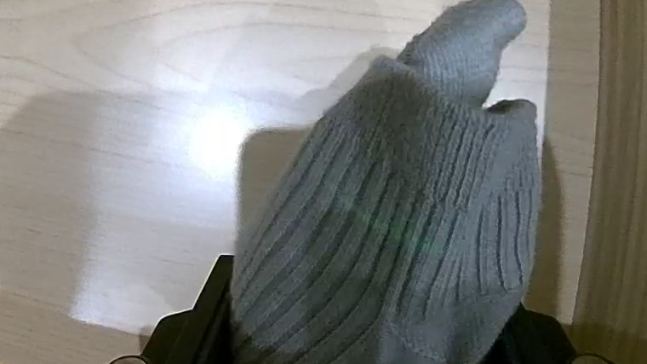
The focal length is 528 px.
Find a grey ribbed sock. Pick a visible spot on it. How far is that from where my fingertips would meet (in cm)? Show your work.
Where the fingertips would meet: pixel (359, 270), depth ≈ 12.9 cm
Grey ribbed sock: pixel (404, 230), depth ≈ 8.3 cm
Ahead = object depth - fingertip depth = 8.3 - 12.9 = -4.6 cm
Right of the fingertips ≈ 0.7 cm
Down from the fingertips ≈ -2.0 cm
Straight-line distance = √(ahead² + right² + down²) = √((-4.6)² + 0.7² + (-2.0)²) = 5.1 cm
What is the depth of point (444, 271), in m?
0.08
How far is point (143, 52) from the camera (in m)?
0.16
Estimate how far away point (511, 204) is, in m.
0.09
